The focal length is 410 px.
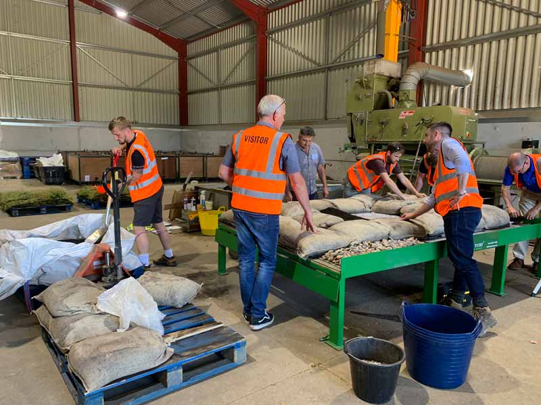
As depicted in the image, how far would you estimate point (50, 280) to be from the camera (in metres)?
3.61

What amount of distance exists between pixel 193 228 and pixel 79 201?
4.01 metres

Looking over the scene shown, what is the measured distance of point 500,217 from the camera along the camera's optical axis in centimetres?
420

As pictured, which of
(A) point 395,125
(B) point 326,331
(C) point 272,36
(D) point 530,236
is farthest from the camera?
(C) point 272,36

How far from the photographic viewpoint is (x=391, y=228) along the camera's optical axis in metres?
3.73

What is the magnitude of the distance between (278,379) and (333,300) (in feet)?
2.30

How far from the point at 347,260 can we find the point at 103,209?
737cm

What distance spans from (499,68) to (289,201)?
6011 mm

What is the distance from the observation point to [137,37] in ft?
57.3

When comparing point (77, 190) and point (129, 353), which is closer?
point (129, 353)

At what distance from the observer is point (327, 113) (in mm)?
12172

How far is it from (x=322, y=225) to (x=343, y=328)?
3.32ft

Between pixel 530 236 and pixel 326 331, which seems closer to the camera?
pixel 326 331

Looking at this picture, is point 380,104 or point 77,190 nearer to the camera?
point 380,104

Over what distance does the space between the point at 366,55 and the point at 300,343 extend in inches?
367

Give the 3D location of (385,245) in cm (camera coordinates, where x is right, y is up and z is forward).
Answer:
(99, -37, 352)

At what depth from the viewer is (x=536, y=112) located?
7633mm

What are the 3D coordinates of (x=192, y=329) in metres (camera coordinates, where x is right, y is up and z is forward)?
(-0.56, -0.90, 2.91)

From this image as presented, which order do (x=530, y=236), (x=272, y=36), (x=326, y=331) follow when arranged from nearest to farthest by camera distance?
(x=326, y=331)
(x=530, y=236)
(x=272, y=36)

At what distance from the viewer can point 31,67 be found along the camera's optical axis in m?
15.5

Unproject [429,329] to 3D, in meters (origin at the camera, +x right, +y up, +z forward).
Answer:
(1.13, -0.91, 2.92)

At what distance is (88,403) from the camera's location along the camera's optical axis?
223 centimetres

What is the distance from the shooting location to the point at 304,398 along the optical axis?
254 cm
